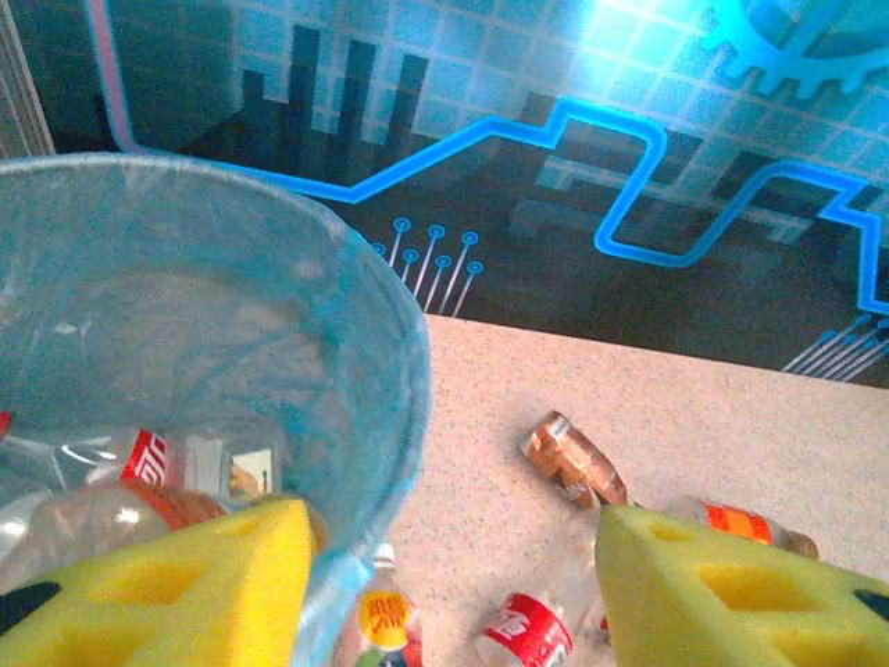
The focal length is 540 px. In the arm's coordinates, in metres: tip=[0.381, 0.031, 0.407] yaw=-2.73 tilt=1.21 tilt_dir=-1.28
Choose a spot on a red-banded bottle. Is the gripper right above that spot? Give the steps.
Red-banded bottle: at (146, 456)
Where the gripper would land: below the picture
Gap right in the picture ≈ -0.124 m
Gap up in the picture ≈ 0.129 m
Picture right, in the arm's axes = (cos(yaw), sin(yaw)) = (cos(-2.73), sin(-2.73)) = (-0.916, -0.400)
Picture up, in the arm's axes = (-sin(yaw), cos(yaw)) = (0.400, -0.916)
Move = gap right * picture right + gap up * picture up = -0.124 * (-0.916, -0.400) + 0.129 * (0.400, -0.916) = (0.165, -0.069) m
Goal = tip + move = (0.381, 0.031) + (0.165, -0.069) = (0.546, -0.038) m
Length of the move = sqrt(0.165^2 + (-0.069)^2) = 0.179 m
Lined up (within 0.02 m)? 0.179 >= 0.02, so no
